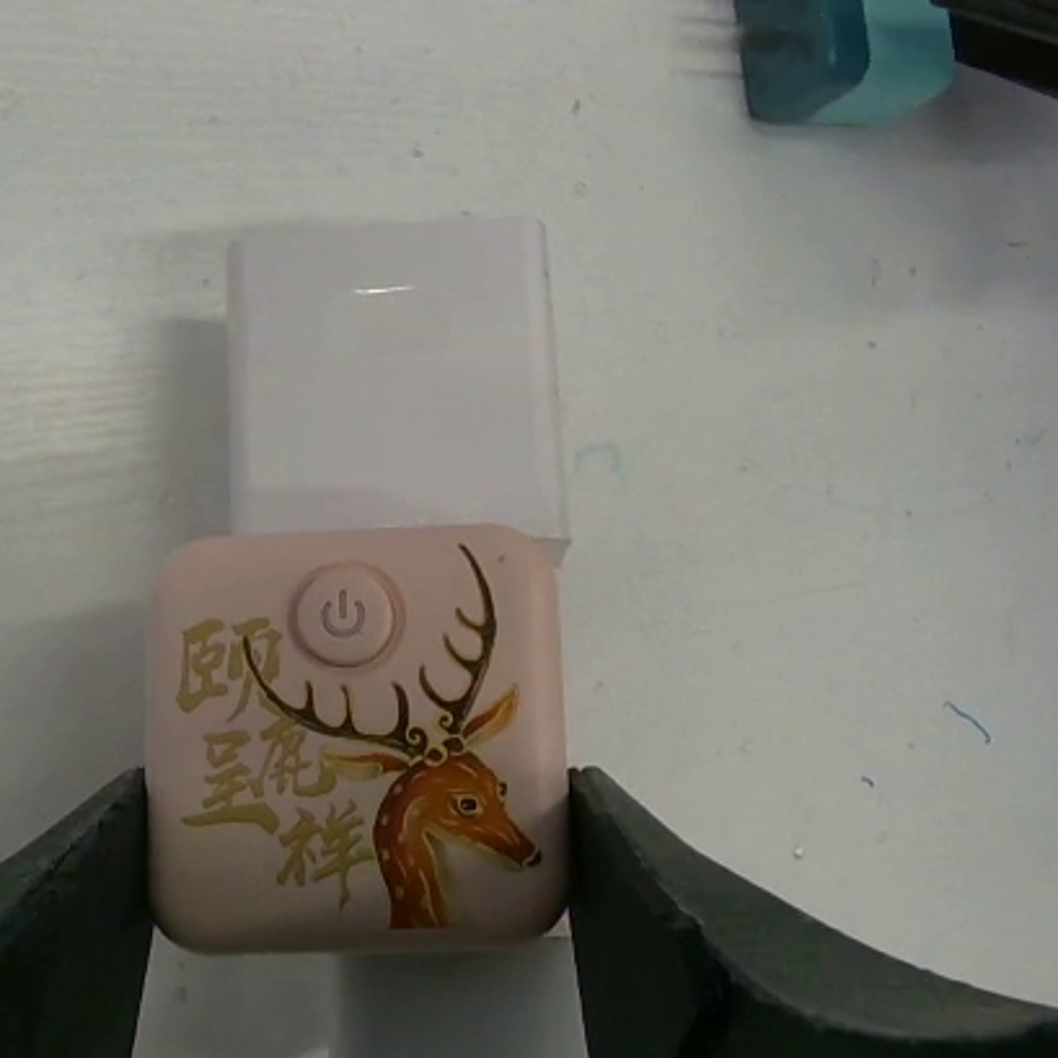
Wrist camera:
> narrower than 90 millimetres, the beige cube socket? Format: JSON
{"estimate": true}
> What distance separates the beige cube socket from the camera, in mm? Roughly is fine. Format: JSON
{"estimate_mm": 128}
